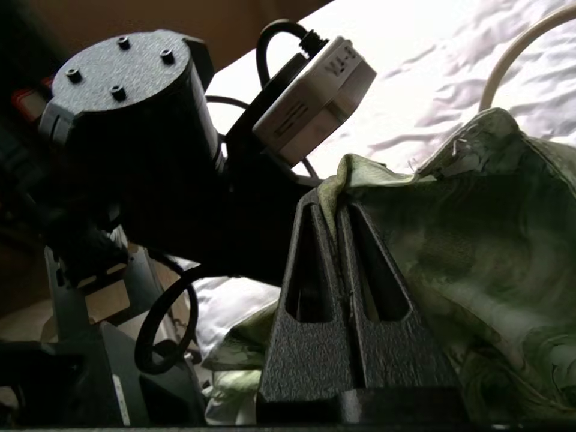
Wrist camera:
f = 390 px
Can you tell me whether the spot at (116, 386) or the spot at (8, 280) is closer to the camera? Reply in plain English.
The spot at (116, 386), by the look of it.

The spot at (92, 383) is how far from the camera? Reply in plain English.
Estimated at 26 cm.

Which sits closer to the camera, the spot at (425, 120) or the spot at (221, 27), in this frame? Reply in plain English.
It's the spot at (425, 120).

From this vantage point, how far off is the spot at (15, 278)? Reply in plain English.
Looks like 156 cm.

